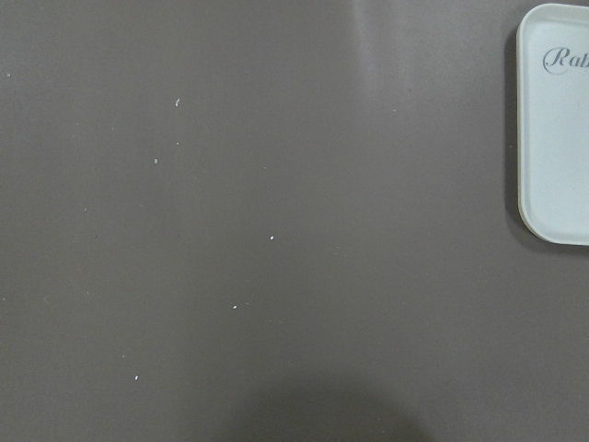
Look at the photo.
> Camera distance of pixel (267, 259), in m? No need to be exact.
0.36
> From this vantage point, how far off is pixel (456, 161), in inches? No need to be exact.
15
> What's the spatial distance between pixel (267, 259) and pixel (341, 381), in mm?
116
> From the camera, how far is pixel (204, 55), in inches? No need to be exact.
15
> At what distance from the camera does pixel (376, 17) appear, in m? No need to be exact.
0.39
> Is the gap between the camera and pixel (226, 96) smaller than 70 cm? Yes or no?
Yes
